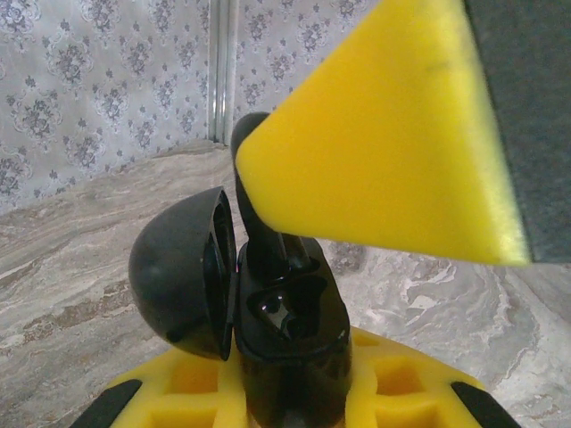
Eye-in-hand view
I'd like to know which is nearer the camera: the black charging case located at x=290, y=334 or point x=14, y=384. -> the black charging case located at x=290, y=334
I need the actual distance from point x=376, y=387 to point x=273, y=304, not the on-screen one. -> about 23 mm
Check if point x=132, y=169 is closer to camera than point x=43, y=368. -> no
